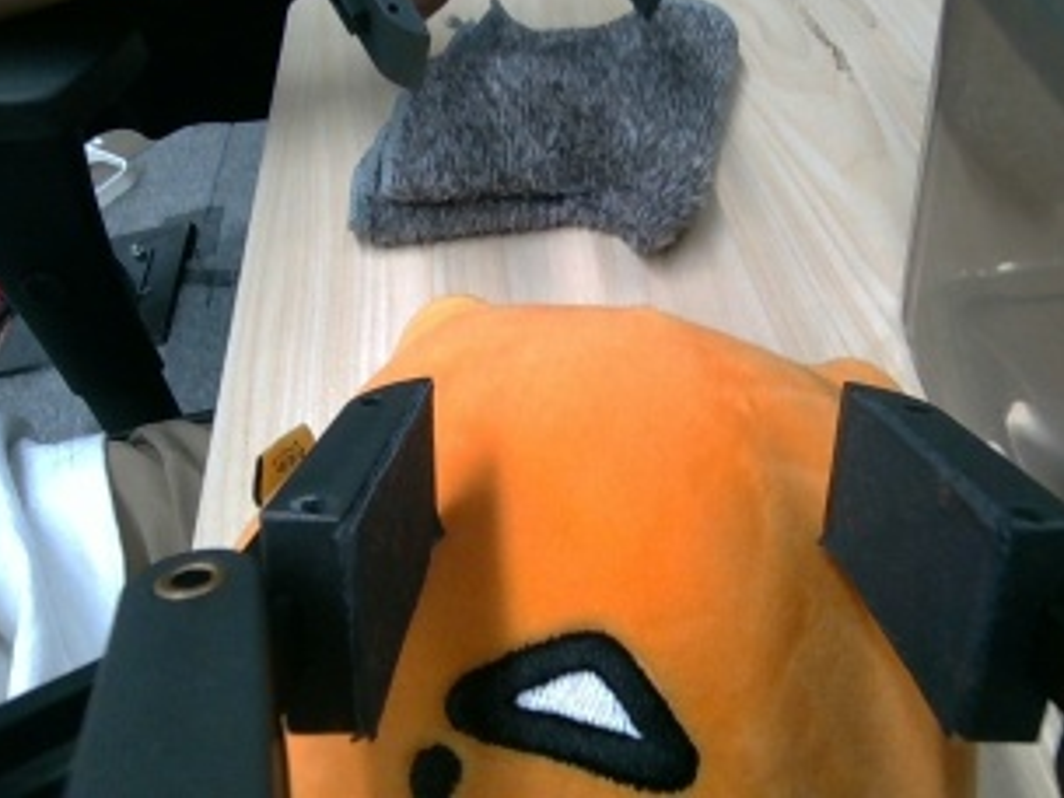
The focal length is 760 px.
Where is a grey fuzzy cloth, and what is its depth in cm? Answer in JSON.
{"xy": [558, 127], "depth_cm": 27.2}
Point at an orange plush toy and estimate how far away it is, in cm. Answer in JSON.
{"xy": [624, 509], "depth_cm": 10.4}
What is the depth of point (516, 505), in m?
0.09
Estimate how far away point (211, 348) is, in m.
1.22
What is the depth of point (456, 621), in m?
0.08
